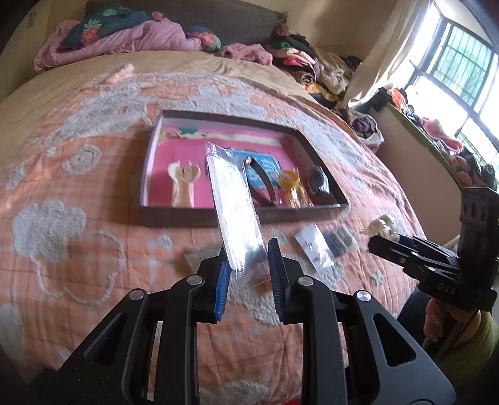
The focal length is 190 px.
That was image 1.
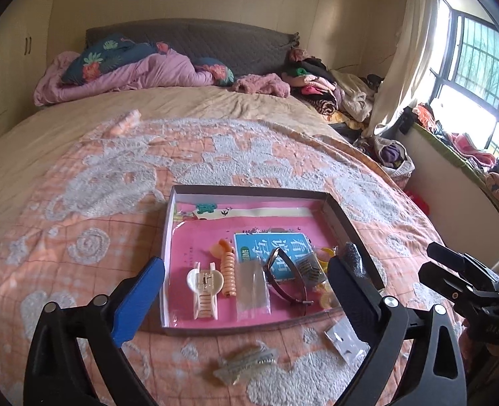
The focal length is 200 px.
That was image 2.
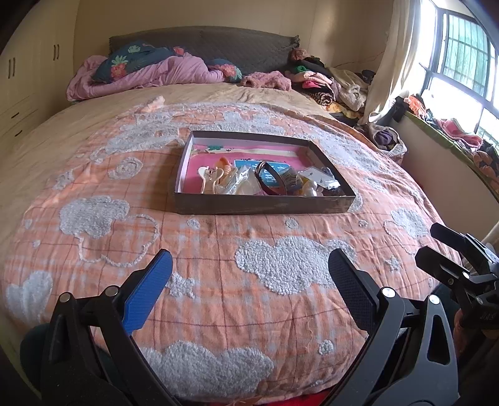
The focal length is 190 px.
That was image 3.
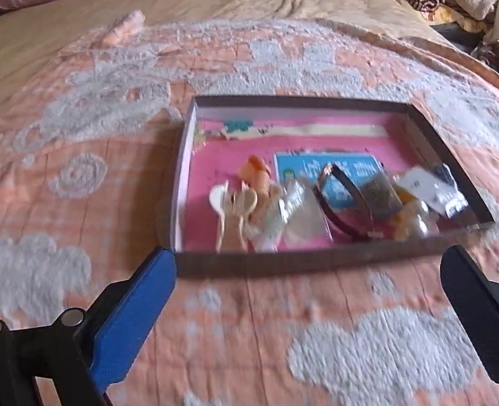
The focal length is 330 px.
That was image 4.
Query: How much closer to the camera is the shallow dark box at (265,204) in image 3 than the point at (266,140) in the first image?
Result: 12.2 cm
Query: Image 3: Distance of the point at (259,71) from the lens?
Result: 171.1 cm
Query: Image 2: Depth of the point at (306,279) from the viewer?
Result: 25.4 cm
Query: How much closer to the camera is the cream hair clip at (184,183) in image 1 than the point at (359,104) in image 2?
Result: 118.1 cm
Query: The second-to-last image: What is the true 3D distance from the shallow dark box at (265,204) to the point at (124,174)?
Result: 27.9 cm
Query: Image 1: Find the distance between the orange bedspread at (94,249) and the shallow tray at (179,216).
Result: 11.0 cm
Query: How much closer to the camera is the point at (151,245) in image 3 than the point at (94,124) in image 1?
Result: 5.7 cm
